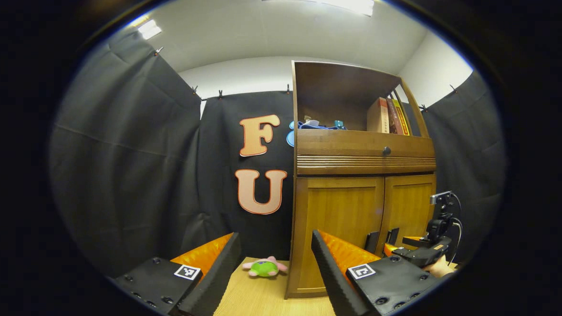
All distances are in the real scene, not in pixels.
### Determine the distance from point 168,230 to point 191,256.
0.860 m.

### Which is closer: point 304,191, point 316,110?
Point 304,191.

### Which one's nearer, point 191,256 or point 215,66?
Point 191,256.

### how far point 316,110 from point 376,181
0.619 m.

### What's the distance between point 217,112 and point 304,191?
1.053 m.

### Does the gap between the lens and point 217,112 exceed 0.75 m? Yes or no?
Yes.

